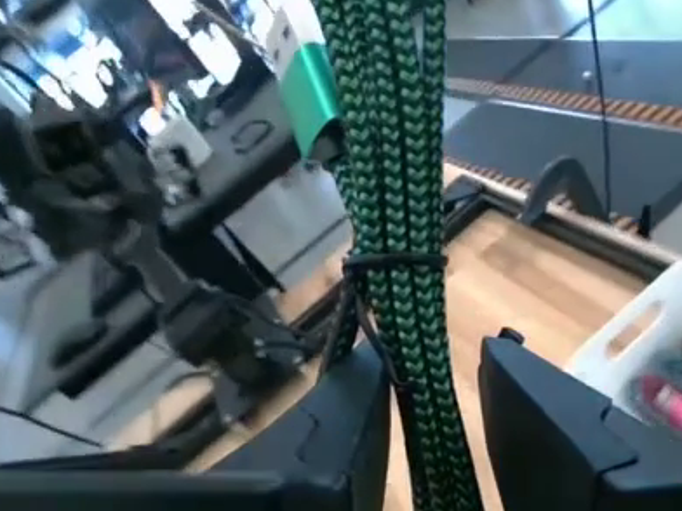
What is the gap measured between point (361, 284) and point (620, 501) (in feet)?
0.167

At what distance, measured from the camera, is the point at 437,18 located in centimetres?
8.5

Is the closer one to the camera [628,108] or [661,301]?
[661,301]

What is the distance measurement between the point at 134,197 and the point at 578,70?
2551 millimetres

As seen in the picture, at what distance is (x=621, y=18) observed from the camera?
266.3 cm

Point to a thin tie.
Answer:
[390, 268]

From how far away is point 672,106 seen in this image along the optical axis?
1.939m

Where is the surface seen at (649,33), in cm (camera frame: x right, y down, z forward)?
(138.0, -99.2, 241.0)

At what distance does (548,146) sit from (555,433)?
2327 mm

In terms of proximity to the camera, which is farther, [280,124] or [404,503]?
[280,124]

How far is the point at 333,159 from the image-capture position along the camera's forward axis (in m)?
0.097

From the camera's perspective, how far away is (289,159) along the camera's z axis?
97.7 centimetres

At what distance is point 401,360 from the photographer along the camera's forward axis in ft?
0.303

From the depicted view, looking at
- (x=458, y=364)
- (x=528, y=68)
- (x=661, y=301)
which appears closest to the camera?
(x=661, y=301)

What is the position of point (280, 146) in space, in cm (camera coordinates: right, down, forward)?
(-9.8, -18.2, 96.3)

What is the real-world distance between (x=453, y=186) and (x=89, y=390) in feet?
2.299

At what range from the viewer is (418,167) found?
8.7cm

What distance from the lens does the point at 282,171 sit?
0.982 metres
